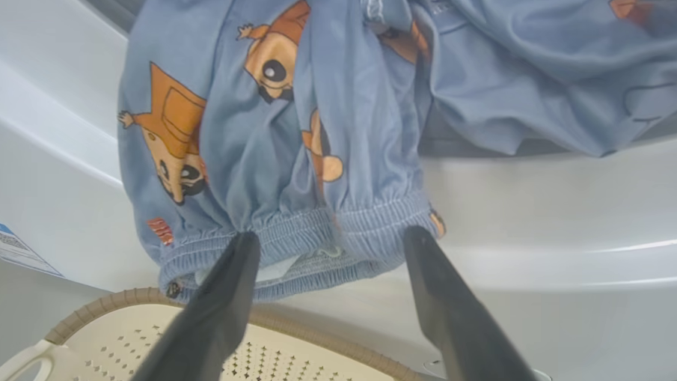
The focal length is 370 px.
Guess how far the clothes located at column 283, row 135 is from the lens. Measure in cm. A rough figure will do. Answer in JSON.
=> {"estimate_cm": 12}
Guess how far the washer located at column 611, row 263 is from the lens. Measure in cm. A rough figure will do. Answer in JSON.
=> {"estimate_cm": 16}
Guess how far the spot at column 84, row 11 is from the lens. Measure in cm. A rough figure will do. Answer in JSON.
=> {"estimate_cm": 12}
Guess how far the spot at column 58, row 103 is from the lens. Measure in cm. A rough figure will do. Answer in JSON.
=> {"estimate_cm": 16}
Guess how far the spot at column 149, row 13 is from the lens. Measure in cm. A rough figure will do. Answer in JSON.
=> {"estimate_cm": 11}
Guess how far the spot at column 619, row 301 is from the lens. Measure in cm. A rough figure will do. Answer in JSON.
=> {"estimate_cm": 17}
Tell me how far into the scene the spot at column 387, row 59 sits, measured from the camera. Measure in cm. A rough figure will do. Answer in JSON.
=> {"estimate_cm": 11}
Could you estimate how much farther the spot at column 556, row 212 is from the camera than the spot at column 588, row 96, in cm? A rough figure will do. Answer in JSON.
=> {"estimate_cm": 5}
